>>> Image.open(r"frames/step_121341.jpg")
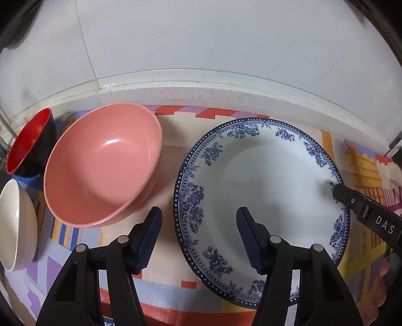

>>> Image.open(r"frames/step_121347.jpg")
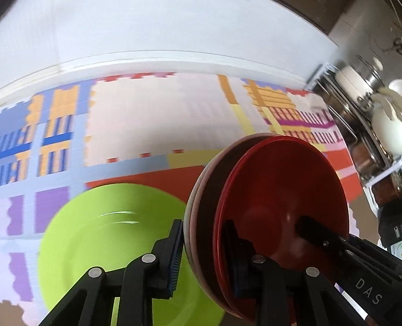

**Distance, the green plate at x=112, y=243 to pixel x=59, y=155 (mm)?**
~157 mm

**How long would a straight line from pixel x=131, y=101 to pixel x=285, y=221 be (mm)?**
~297 mm

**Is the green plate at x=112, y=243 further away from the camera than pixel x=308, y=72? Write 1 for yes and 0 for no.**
0

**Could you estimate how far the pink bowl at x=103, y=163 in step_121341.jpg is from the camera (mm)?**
147 mm, roughly.

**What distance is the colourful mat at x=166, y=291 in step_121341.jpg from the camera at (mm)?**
That's 100 mm.

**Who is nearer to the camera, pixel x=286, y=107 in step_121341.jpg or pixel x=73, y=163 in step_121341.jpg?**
Pixel x=73, y=163 in step_121341.jpg is closer to the camera.

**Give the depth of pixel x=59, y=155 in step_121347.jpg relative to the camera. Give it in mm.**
209 mm or so.

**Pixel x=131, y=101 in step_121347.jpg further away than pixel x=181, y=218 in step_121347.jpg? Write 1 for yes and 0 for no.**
1

